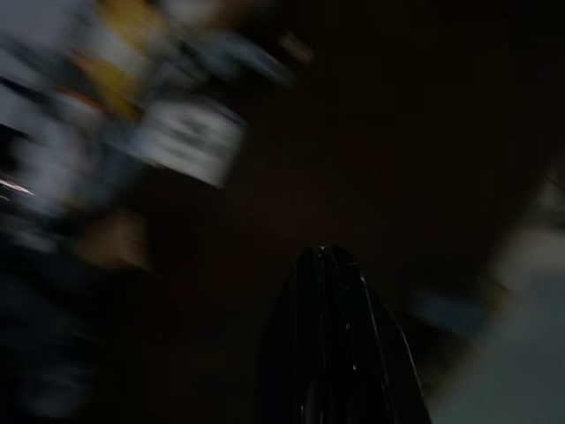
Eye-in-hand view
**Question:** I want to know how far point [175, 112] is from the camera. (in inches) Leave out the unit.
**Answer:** 11.5

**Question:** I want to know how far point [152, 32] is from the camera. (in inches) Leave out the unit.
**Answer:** 13.5

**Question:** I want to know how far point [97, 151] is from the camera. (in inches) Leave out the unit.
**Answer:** 13.3

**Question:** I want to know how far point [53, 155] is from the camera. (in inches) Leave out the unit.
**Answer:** 14.6

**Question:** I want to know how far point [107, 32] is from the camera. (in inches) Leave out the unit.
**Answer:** 13.9

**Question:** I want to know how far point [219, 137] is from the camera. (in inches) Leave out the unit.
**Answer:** 9.8

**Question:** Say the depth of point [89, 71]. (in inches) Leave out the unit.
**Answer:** 14.2

